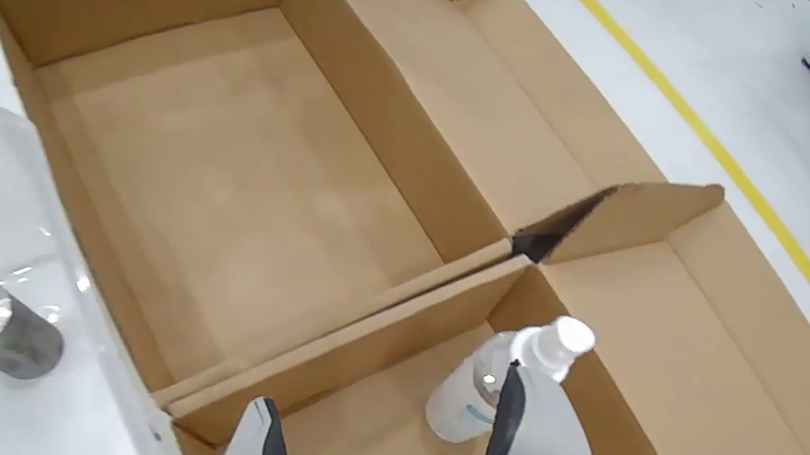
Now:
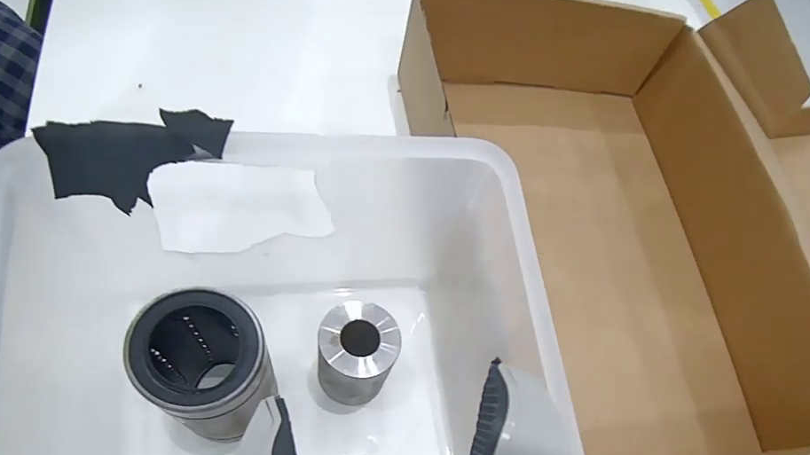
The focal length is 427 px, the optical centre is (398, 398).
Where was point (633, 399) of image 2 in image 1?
[318, 284]
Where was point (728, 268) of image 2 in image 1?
[383, 136]
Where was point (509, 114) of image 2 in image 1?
[147, 63]
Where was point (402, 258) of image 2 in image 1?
[31, 230]
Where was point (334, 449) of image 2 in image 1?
[28, 418]
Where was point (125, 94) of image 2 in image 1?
out of view
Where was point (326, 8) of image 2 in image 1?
out of view
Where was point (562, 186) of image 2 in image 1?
[213, 113]
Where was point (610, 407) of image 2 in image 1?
[295, 298]
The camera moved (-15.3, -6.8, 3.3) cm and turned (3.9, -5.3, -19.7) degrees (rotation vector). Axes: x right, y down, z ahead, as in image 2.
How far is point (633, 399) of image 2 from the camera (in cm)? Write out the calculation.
Same point in image 1: (318, 284)
Lens distortion: small
Without the rotation = (318, 284) rotated by (-3.9, 5.3, 19.7) degrees = (395, 302)
Parallax in x = 395 − 633 = -238 px
Pixels from centre = 395 − 398 = -3 px
Depth = (focal length × move right − pixels from centre × move ahead) ÷ parallax = (427 × (-15.3) − (-3) × 3.3) ÷ (-238) = (-6533.1 − (-9.9)) ÷ (-238) = -6523.2 ÷ (-238) = 27.4 cm
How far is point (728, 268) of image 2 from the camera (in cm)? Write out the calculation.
Same point in image 1: (383, 136)
Lens distortion: too large to triangulate
Depth by eye ≈ 28.4 cm
